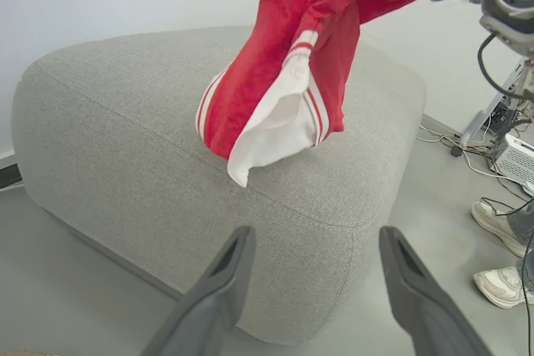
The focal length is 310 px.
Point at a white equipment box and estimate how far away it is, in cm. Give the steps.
Location: (525, 164)
Edge pixels: (511, 178), (532, 146)
Size in the image = √((532 - 511)² + (178 - 146)²) = 38 px
Actual size ≈ 15.2 cm
Depth = focal length · actual size / size in the image = 310 · 15.2 / 38 = 124.0 cm
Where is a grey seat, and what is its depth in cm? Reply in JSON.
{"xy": [124, 173], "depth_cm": 34.8}
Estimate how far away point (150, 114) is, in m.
0.347
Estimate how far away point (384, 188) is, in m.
0.401
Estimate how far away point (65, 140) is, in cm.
35.5
